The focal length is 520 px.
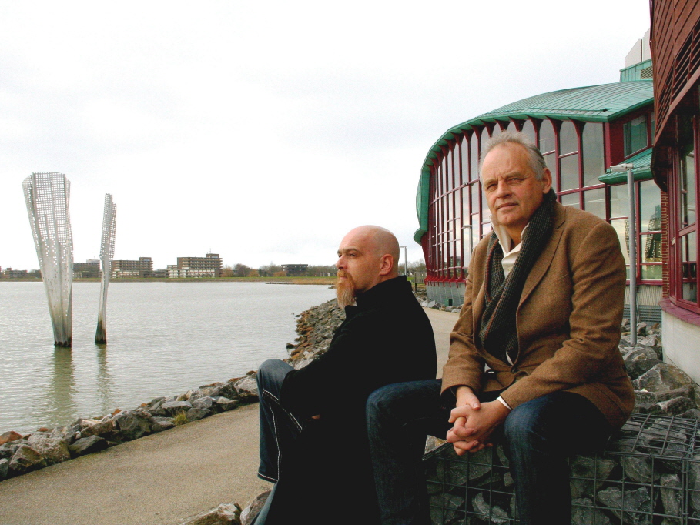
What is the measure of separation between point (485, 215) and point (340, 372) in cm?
2157

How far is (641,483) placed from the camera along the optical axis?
2126 mm

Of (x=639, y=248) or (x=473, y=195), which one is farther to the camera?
(x=473, y=195)

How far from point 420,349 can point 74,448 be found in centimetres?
392

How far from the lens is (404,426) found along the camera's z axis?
7.22 ft

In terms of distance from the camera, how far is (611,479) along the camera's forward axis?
86.9 inches

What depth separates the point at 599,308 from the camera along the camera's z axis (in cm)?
203

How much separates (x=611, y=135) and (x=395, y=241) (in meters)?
17.4

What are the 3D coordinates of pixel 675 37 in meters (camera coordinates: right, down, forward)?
(3.68, -2.54, 5.82)

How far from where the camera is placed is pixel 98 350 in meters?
17.3

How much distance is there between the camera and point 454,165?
25.9 m

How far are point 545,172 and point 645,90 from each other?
797 inches

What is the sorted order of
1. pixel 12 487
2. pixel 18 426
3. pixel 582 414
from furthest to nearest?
pixel 18 426 > pixel 12 487 > pixel 582 414

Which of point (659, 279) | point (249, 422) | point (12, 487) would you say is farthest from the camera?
point (659, 279)

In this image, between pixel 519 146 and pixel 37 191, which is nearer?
pixel 519 146

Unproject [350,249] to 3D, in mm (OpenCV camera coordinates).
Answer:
(2, -70, 2702)

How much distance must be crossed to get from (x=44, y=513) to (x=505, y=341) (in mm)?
3322

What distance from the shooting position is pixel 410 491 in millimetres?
2193

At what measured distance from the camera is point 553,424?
6.15 feet

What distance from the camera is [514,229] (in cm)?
241

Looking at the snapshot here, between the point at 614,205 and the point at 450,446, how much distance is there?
16.8 m

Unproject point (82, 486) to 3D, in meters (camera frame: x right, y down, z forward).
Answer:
(-2.04, 1.70, 4.05)
